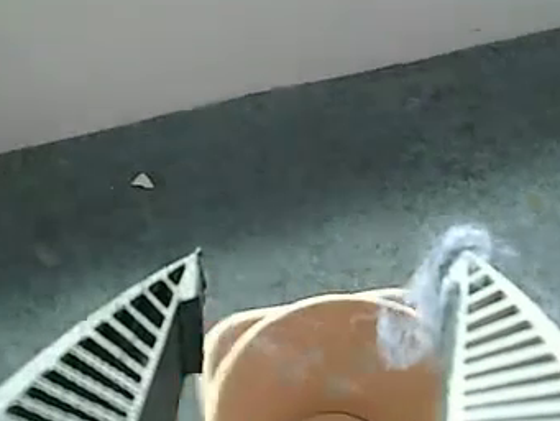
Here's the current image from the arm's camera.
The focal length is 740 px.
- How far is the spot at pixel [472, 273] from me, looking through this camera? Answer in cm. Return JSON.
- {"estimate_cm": 12.6}
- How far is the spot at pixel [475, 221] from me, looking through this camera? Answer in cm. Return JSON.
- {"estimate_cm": 42.5}
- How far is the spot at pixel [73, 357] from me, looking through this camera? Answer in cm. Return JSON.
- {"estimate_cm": 10.6}
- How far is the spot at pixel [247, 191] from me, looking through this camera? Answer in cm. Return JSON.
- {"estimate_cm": 43.1}
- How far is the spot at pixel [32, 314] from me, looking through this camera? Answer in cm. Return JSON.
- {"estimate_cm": 38.5}
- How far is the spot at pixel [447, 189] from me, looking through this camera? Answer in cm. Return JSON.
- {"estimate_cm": 43.7}
